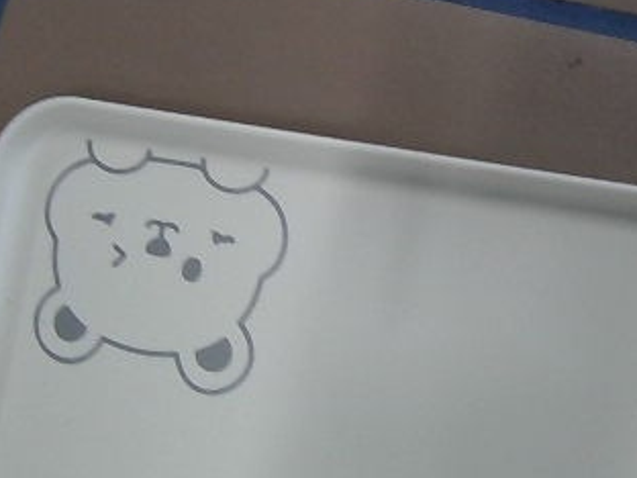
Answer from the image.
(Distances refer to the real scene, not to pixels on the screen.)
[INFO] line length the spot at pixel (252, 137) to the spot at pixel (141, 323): 8.5 centimetres.
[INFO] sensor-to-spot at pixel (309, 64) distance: 37.3 centimetres.
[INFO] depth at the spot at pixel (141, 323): 37.7 centimetres.
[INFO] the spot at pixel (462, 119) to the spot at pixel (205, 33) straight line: 11.1 centimetres.
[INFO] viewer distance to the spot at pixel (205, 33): 38.4 centimetres.
